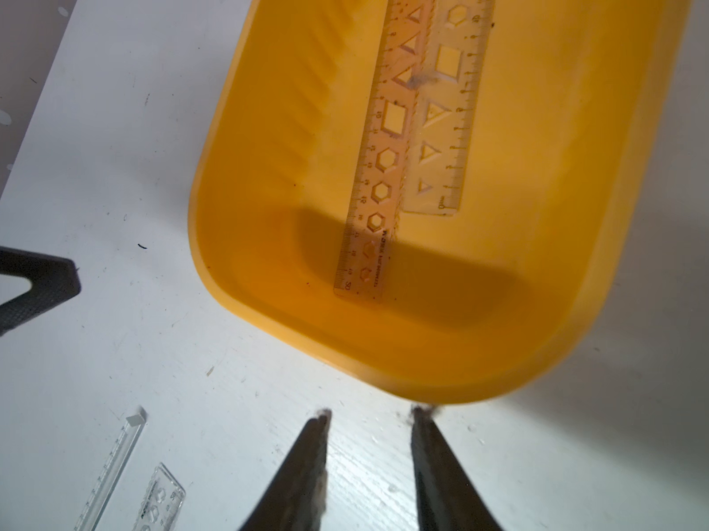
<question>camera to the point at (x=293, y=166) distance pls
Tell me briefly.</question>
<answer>It's about 181 millimetres away.</answer>
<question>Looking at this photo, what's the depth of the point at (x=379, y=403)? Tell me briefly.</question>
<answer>Roughly 158 millimetres from the viewpoint.</answer>
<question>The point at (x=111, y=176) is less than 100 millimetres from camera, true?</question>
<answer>no</answer>
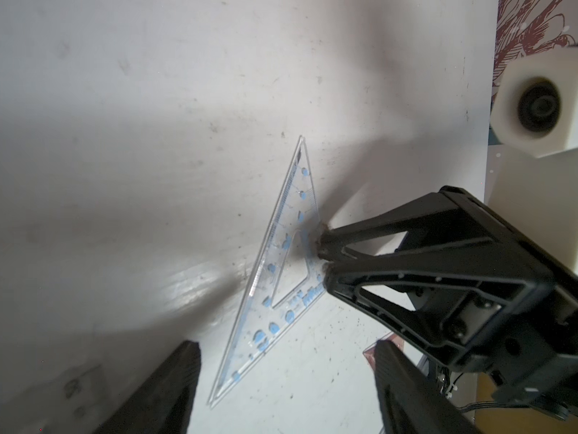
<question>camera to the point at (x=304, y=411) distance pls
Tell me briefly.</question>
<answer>It's about 154 millimetres away.</answer>
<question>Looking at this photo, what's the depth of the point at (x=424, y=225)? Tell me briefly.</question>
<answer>Roughly 136 millimetres from the viewpoint.</answer>
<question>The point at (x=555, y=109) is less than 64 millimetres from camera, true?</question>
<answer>no</answer>
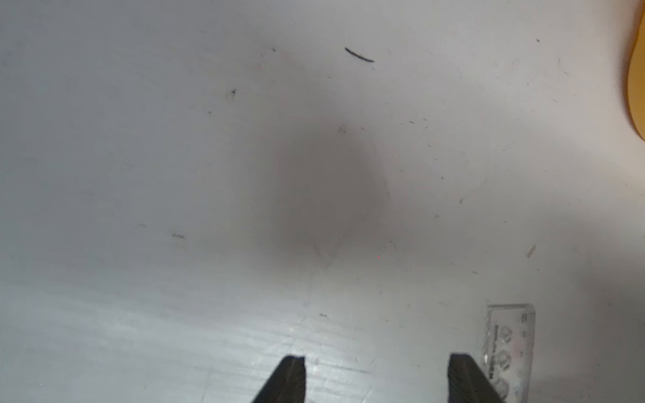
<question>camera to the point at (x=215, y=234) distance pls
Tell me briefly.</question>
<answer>It's about 138 millimetres away.</answer>
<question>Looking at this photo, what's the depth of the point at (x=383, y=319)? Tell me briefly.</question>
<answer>Roughly 153 millimetres from the viewpoint.</answer>
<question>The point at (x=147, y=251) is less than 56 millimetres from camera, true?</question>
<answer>no</answer>
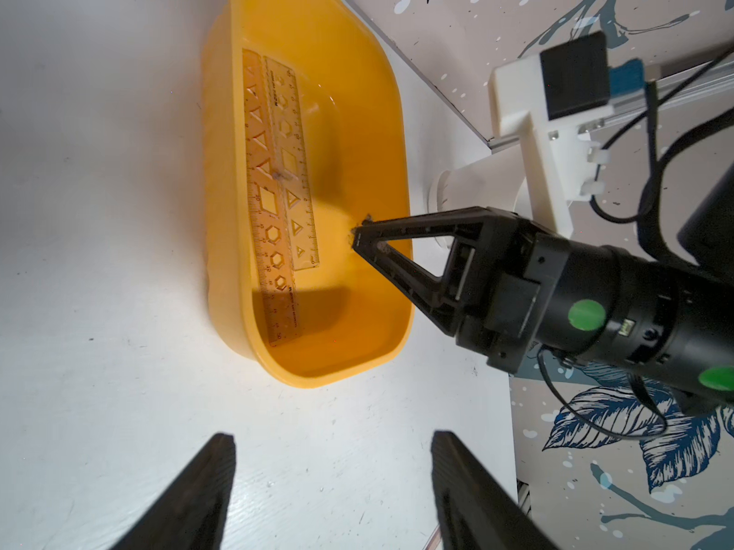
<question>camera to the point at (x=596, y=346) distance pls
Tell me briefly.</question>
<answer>It's about 153 millimetres away.</answer>
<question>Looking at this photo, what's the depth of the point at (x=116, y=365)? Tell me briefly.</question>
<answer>Roughly 150 millimetres from the viewpoint.</answer>
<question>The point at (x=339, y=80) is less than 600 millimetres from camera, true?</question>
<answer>yes</answer>
